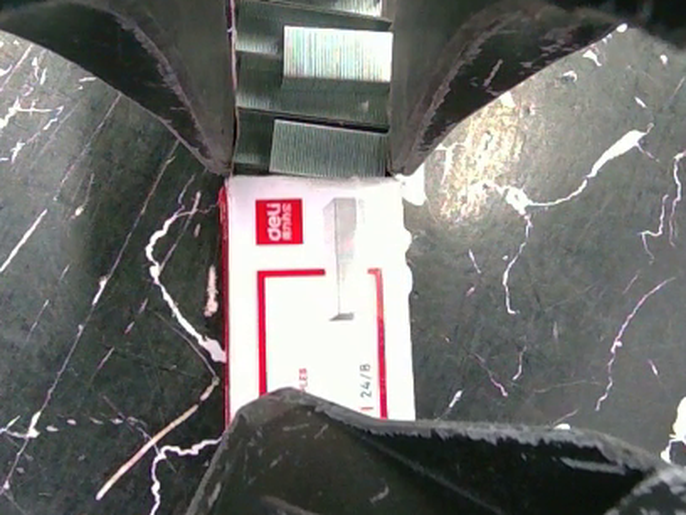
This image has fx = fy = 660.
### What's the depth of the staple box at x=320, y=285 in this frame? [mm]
141

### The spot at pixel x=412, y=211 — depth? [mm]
160

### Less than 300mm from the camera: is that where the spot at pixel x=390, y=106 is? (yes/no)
Yes

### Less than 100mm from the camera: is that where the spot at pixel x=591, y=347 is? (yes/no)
No

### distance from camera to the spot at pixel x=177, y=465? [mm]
145

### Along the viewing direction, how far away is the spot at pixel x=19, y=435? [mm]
138

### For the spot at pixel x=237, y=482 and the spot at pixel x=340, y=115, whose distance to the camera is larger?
spot at pixel x=340, y=115

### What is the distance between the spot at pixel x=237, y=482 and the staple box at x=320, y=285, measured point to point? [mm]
52

